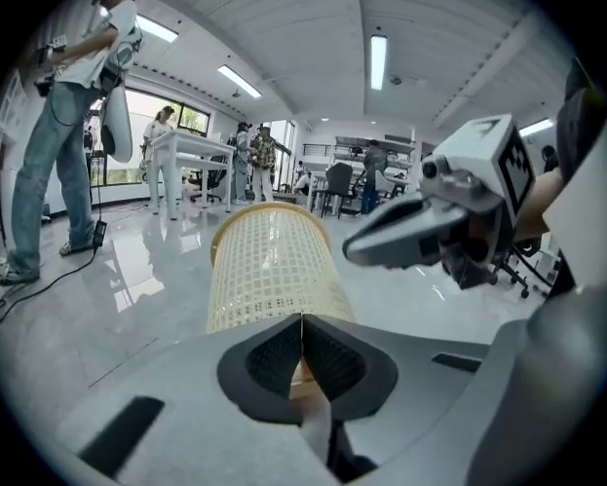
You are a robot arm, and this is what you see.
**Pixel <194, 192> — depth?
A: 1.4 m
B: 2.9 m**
B

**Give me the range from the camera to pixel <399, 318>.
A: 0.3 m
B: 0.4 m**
B

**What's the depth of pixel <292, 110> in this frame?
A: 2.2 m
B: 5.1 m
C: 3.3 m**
C

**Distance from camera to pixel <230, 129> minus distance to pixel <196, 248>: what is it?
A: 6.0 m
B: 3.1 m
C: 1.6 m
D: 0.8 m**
B

